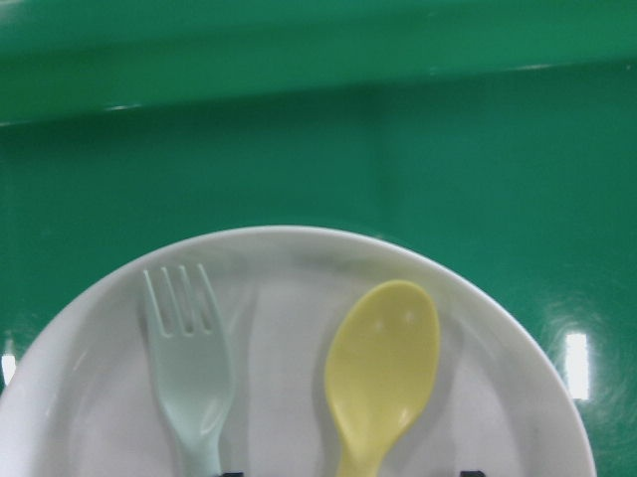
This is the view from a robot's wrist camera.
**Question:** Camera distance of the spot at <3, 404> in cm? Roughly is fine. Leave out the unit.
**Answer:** 14

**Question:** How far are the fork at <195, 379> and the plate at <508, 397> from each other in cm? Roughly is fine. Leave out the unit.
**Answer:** 10

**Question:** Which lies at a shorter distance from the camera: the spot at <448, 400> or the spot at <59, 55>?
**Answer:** spot at <59, 55>

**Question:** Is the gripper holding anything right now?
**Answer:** Nothing, as far as I can see

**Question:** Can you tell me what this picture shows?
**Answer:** A pale fork and a yellow spoon lie on a white plate, which sits on a shiny green surface.

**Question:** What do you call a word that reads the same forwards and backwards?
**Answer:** A palindrome

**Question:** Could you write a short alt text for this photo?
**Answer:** Pale fork and yellow spoon on a white plate against a green background.

